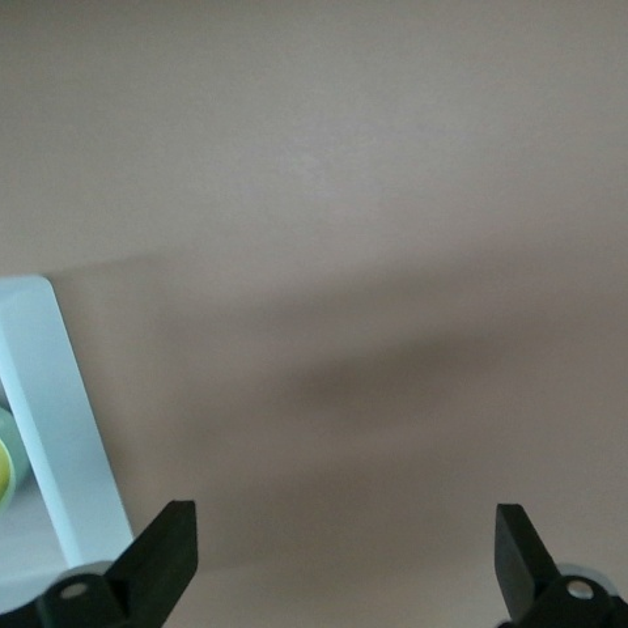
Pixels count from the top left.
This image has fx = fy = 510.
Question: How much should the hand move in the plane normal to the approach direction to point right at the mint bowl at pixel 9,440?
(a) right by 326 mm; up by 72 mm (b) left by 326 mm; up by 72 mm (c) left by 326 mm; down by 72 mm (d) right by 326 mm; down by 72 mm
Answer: c

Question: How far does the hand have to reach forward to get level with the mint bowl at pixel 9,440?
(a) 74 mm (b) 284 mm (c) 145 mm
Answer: b

